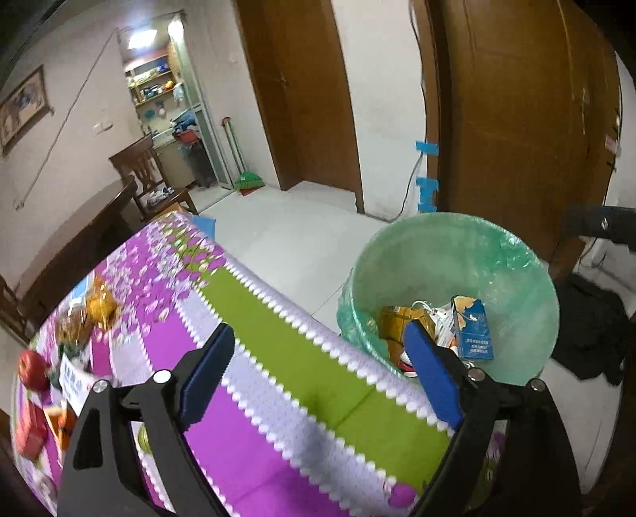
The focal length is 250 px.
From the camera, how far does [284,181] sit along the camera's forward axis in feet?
6.98

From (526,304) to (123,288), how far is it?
588 mm

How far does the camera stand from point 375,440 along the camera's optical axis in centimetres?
12.3

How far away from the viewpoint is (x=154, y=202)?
1511mm

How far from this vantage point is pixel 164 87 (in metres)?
2.19

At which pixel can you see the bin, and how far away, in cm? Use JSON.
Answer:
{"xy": [449, 247], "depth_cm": 32.2}

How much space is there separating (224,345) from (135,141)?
2318 millimetres

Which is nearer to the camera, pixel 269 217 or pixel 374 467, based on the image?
pixel 374 467

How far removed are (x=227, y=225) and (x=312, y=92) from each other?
126.8 cm

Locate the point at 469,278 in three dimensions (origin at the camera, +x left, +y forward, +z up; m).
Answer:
(-0.228, 0.325, -0.023)

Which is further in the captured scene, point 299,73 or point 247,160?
point 247,160

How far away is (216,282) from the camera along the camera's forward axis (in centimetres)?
26.4

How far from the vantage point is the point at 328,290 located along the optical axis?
123.2cm

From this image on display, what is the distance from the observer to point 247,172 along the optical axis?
2.37 metres

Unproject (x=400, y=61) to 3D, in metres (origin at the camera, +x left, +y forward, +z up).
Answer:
(-0.373, 0.804, 0.951)

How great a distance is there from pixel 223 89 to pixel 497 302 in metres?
2.53

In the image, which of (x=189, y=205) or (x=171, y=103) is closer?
(x=189, y=205)

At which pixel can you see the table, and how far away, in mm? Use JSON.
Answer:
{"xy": [278, 350], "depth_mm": 188}

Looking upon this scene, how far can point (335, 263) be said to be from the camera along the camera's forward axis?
136.3 centimetres
